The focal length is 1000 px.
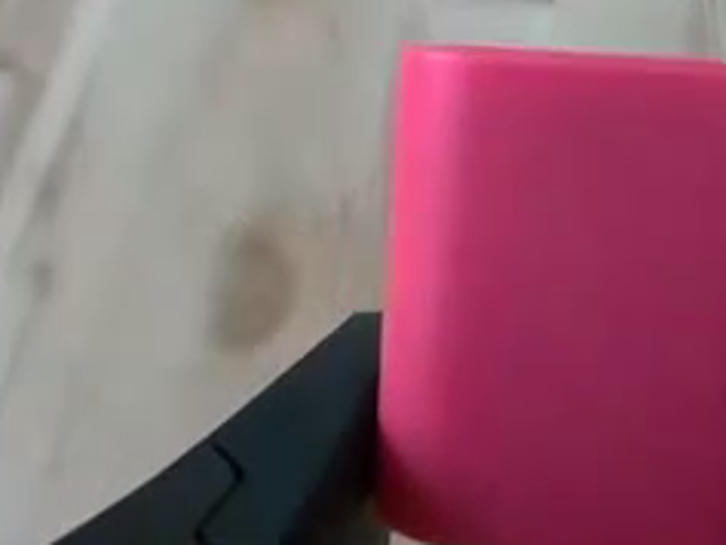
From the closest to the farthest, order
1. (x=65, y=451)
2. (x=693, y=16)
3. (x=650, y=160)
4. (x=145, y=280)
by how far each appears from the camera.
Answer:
(x=650, y=160) → (x=65, y=451) → (x=145, y=280) → (x=693, y=16)

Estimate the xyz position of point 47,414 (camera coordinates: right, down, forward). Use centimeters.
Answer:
(-6.6, 3.0, 21.9)

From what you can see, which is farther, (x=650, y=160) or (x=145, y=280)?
(x=145, y=280)

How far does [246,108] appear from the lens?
0.856 ft

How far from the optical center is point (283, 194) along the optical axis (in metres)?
0.25

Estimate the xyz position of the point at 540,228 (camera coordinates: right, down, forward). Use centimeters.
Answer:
(1.3, -0.3, 7.2)

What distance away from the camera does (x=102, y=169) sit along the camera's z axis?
0.827ft

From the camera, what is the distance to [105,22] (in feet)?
0.91

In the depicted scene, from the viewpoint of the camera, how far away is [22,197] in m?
0.25

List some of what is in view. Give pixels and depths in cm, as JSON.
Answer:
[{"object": "red-pink block", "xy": [605, 274], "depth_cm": 7.1}]

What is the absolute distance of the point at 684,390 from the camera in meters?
0.07

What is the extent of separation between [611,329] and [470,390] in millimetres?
11

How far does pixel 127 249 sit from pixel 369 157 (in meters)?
0.06

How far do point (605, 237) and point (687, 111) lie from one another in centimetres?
1.1

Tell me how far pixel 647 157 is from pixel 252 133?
195 mm

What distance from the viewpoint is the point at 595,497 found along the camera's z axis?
74mm

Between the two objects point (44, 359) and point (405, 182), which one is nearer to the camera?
point (405, 182)

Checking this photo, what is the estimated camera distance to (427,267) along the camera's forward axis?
7.4cm
